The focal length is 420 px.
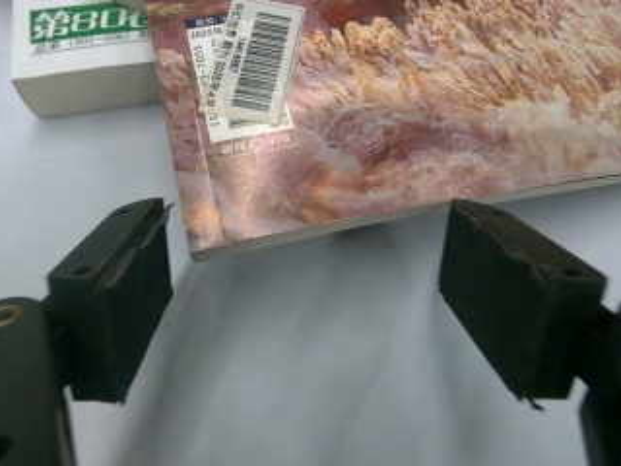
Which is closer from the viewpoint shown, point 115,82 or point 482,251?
point 482,251

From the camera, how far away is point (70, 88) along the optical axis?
0.121 m

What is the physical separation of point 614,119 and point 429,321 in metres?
0.083

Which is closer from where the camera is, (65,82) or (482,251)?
(482,251)

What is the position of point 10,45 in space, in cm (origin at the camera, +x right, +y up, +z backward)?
(-10.4, 6.5, -13.8)

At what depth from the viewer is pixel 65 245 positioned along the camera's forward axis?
0.114 m

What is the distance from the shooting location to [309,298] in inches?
4.60

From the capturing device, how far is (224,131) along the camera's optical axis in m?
0.107

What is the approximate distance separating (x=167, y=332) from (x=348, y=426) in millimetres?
52

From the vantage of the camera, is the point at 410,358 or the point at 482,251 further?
the point at 410,358

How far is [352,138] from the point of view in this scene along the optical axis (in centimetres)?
11.1

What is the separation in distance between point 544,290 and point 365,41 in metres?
0.079

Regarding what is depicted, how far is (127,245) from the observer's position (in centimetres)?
7.5

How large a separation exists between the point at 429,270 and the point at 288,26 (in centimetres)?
8.0

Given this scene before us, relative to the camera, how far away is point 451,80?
0.113 meters

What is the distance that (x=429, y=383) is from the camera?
0.368 ft

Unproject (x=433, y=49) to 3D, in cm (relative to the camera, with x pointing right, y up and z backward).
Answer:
(3.2, 4.9, -11.4)
